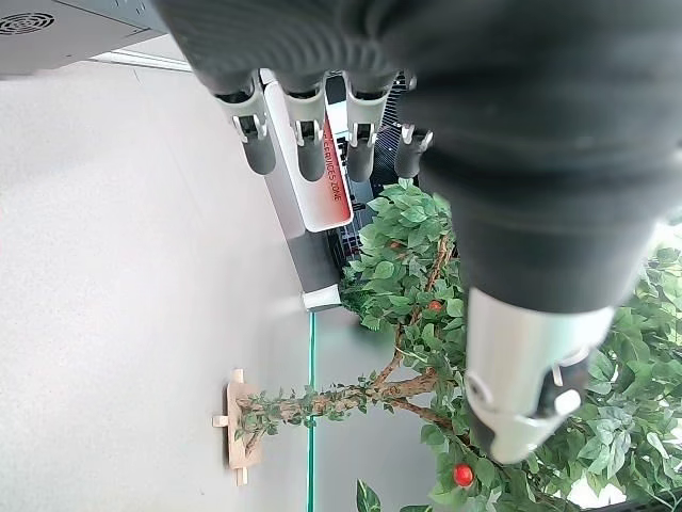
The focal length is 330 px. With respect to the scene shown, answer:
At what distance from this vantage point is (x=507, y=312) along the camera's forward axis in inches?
4.90

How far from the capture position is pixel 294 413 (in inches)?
38.43

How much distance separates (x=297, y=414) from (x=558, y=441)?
660mm

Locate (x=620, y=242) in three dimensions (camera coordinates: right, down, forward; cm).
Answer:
(6.1, -0.8, 7.6)

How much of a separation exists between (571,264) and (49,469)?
82.7cm

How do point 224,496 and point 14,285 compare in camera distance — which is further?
point 224,496

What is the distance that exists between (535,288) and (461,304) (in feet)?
3.379

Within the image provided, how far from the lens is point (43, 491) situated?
1.802 feet

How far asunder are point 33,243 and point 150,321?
0.303 m

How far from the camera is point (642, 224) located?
74mm

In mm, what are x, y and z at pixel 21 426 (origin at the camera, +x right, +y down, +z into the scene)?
(-559, 252, 561)

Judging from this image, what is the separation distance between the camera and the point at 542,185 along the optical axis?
0.061m

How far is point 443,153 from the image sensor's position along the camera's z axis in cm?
7.0

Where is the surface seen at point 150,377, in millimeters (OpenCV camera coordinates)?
(-490, 245, 823)

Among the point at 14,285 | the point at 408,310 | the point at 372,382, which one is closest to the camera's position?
the point at 14,285

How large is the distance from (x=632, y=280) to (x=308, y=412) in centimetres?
97.2

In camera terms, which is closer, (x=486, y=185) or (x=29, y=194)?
(x=486, y=185)

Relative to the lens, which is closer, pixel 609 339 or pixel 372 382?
pixel 609 339

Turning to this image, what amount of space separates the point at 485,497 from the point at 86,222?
1173 mm

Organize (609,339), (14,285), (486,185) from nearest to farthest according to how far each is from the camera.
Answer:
(486,185), (14,285), (609,339)

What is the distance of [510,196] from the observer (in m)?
0.065

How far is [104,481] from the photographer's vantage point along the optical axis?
641mm

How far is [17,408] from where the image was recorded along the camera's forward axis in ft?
1.854
